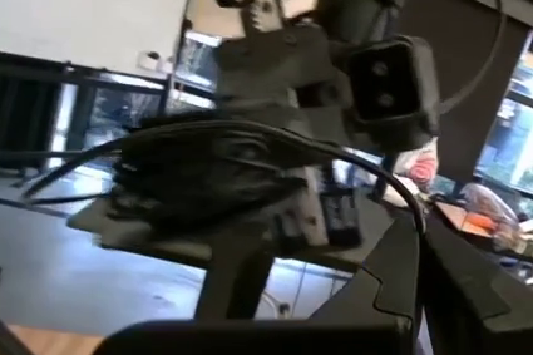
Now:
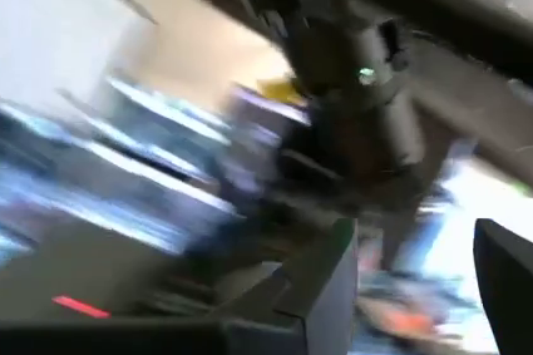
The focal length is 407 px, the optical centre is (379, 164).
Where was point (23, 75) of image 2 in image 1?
[96, 34]
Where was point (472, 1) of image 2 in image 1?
moved
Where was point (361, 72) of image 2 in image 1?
moved
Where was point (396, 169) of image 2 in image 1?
moved
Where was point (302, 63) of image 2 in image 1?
moved
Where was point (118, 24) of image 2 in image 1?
out of view
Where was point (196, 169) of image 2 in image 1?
hidden
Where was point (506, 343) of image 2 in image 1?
on the gripper
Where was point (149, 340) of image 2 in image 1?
on the gripper
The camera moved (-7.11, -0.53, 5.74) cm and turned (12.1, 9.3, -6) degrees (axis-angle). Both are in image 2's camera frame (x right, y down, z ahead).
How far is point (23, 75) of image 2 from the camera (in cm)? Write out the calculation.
Same point in image 1: (96, 34)
Lens distortion: too large to triangulate
Depth by eye ≈ 218.7 cm
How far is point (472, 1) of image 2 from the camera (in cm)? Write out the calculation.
Same point in image 1: it moved, so can't triangulate
Depth by eye ≈ 13.8 cm
